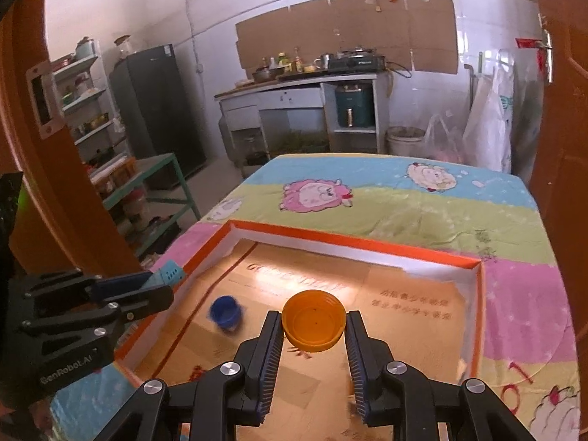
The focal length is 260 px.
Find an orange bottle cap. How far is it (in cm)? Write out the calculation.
Pixel: (314, 321)
Edges: (308, 289), (321, 352)
Size in pixels = sqrt((321 - 308)^2 + (352 - 289)^2) = 64 px
Actual size: about 3.0 cm
Distance = focal length * actual size / size in pixels = 260 * 3.0 / 64 = 12.2 cm
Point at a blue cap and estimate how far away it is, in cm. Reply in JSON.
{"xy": [225, 312], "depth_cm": 23.5}
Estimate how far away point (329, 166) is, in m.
0.486
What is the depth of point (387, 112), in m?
1.589
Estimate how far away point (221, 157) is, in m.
2.672
